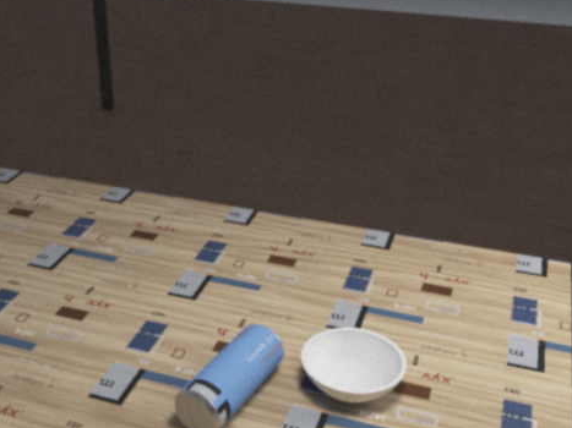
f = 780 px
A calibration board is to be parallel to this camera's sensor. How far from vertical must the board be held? About 28°.
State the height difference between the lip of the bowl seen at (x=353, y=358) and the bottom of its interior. About 2.6 centimeters.
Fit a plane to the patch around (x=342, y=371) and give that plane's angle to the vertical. About 90°.
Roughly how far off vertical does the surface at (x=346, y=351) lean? About 41°.
